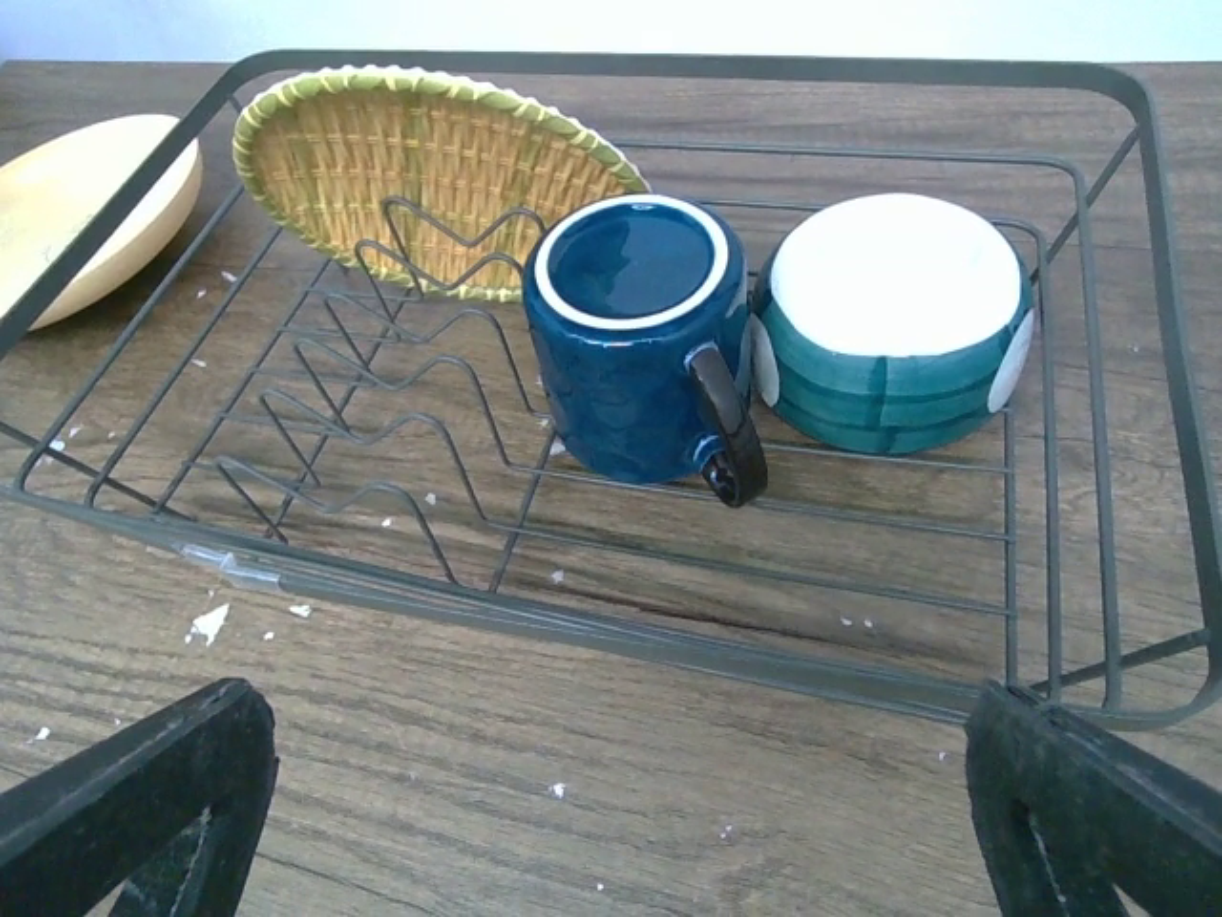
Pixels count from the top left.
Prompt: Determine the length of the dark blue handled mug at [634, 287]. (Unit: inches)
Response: The object referred to as the dark blue handled mug at [634, 287] is roughly 4.5 inches long.

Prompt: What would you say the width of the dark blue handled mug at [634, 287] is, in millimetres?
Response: The dark blue handled mug at [634, 287] measures 79 millimetres across.

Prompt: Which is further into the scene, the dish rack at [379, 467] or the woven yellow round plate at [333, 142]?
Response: Of the dish rack at [379, 467] and the woven yellow round plate at [333, 142], the more remote from the camera is the dish rack.

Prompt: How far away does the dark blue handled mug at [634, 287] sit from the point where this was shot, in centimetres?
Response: In camera coordinates, the dark blue handled mug at [634, 287] has a depth of 26.4 centimetres.

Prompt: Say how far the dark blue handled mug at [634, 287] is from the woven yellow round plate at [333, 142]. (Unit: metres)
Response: The dark blue handled mug at [634, 287] and the woven yellow round plate at [333, 142] are 0.139 metres apart.

